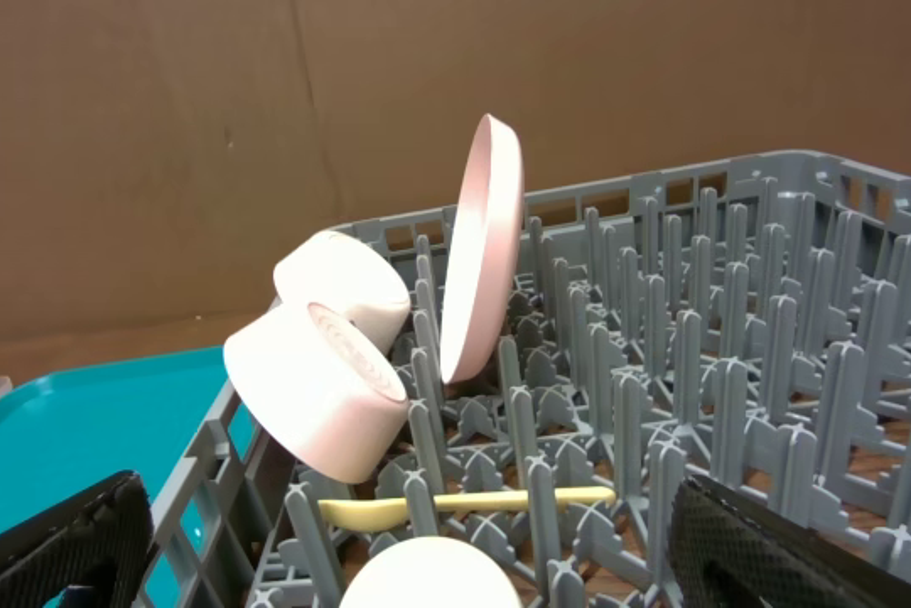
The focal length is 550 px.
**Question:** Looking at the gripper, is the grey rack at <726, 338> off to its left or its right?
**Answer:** Right

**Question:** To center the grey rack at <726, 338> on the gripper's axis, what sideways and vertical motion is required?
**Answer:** Right 9.0 inches and down 4.6 inches

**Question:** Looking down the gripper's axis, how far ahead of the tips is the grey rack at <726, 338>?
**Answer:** 10.9 inches

